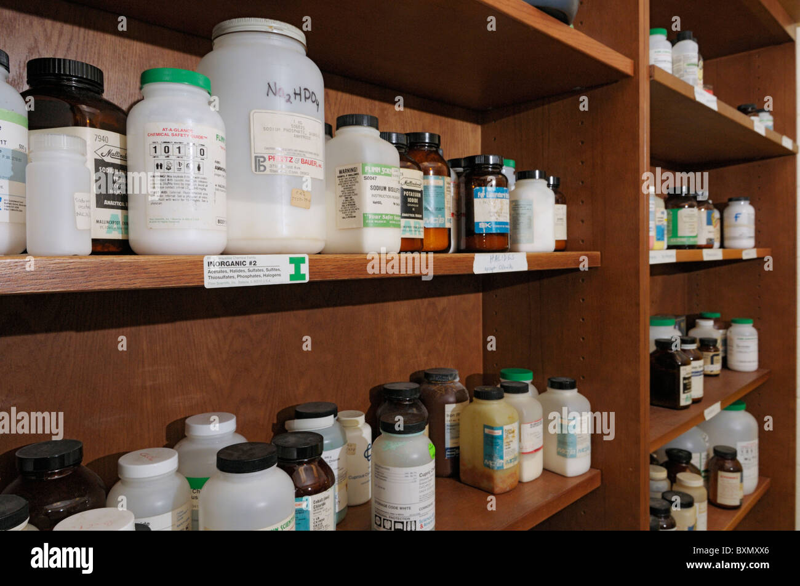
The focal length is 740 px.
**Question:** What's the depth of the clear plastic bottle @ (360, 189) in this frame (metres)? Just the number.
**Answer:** 0.857

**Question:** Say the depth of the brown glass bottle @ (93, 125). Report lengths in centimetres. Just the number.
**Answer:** 69.8

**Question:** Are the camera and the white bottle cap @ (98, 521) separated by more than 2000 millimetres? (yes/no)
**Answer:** No

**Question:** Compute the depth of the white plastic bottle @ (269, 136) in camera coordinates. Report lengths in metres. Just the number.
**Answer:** 0.747

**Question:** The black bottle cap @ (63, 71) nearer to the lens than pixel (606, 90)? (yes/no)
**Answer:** Yes

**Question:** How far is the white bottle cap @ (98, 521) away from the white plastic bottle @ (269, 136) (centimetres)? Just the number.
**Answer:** 40.1

